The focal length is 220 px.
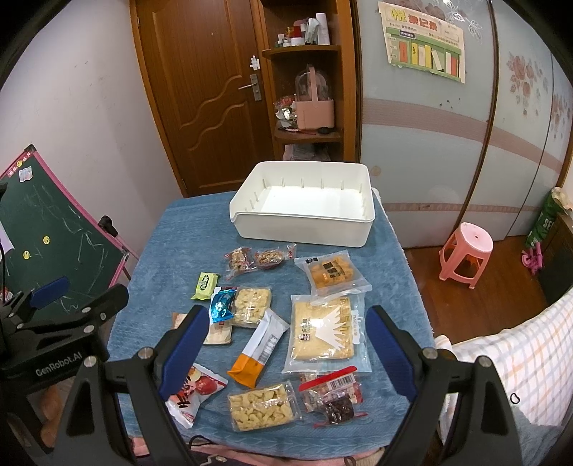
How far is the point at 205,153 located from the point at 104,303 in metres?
1.63

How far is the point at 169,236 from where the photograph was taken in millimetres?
556

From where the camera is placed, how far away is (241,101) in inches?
46.93

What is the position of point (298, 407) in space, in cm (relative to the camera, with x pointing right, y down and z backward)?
(1.6, 22.0, -24.3)

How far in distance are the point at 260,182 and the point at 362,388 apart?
0.58 m

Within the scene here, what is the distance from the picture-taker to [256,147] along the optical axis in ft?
4.74

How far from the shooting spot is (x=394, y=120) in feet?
2.34

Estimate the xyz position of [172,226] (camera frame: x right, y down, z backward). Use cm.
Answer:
(-33.9, -6.1, -58.8)

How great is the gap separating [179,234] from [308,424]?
0.54 metres

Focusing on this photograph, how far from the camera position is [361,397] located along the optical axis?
0.25 m

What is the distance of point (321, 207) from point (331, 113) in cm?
58.8

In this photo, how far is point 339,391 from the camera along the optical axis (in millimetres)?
250

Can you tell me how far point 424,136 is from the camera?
2.437 ft

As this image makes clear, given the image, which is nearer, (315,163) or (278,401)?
(278,401)

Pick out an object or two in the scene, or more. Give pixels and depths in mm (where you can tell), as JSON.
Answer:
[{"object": "pink stool", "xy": [466, 251], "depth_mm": 888}, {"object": "checked cloth", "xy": [508, 358]}]

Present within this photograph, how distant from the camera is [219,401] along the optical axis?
26.8cm

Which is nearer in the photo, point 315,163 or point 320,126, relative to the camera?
point 315,163

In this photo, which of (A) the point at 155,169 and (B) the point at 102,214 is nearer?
(B) the point at 102,214
